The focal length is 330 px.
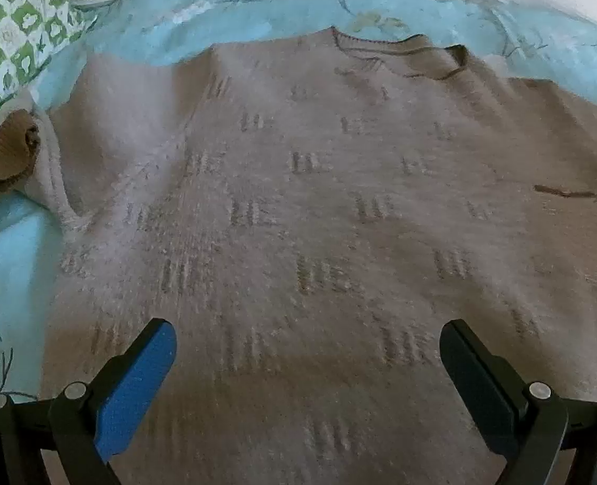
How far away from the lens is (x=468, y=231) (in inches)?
6.46

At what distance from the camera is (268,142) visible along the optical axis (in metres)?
0.201

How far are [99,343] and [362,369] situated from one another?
12.2cm

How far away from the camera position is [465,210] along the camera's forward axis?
172mm

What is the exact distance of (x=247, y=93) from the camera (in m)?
0.226

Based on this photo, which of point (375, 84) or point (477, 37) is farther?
point (477, 37)

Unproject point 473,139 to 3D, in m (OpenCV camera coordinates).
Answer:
(0.130, -0.076, 0.209)

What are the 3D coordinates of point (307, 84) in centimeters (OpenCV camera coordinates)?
(0.6, -12.5, 23.7)

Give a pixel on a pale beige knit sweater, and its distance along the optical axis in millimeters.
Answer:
[340,217], 171 millimeters

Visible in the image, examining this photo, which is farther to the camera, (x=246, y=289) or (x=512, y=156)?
(x=512, y=156)

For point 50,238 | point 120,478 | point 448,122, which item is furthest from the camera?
point 448,122

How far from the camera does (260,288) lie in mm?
149

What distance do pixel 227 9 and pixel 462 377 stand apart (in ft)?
1.388

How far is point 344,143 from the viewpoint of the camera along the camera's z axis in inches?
7.96

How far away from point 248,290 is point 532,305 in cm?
14.5

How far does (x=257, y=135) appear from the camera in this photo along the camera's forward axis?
205 mm

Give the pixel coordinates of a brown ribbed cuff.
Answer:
(6, 162)

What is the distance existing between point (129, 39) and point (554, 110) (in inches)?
18.74

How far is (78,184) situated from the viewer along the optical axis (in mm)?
180
